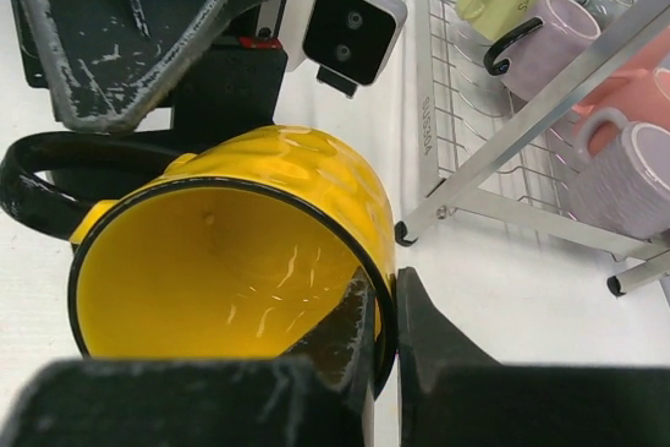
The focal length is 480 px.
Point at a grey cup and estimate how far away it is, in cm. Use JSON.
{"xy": [644, 183], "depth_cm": 40.4}
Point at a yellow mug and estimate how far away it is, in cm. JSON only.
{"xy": [221, 261], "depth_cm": 18.4}
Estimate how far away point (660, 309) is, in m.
0.54
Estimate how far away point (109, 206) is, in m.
0.13
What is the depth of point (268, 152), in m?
0.14
